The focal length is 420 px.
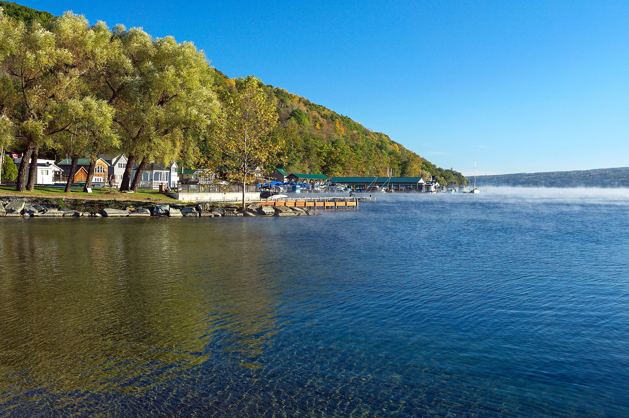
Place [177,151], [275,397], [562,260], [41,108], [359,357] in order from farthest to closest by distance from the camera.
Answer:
[177,151], [41,108], [562,260], [359,357], [275,397]

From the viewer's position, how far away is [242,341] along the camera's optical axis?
31.9 feet

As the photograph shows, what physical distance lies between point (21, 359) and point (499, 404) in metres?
9.09

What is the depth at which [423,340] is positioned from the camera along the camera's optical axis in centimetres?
1002

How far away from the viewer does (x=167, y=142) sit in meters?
49.4

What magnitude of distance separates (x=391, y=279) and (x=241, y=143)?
36.3 metres

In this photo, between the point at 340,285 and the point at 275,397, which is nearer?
the point at 275,397

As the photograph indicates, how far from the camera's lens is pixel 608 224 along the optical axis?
45812 millimetres

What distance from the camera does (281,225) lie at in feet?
128

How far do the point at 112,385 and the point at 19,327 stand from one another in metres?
4.55

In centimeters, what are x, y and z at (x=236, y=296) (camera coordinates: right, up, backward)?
(-250, -282, -1359)

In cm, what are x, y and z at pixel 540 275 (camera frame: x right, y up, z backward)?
(972, -284, -1812)

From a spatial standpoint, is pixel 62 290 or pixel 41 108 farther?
pixel 41 108

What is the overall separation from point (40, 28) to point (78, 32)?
3.30 m

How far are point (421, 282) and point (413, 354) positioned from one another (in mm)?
7316

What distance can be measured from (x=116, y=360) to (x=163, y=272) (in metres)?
8.87

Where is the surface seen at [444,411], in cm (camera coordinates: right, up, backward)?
(213, -331, -690)

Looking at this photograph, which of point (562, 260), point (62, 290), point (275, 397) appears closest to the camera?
point (275, 397)

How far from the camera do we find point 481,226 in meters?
41.5

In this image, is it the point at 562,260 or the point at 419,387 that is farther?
the point at 562,260

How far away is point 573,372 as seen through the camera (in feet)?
27.8

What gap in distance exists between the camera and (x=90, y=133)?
147 feet

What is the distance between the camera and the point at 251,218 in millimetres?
46844
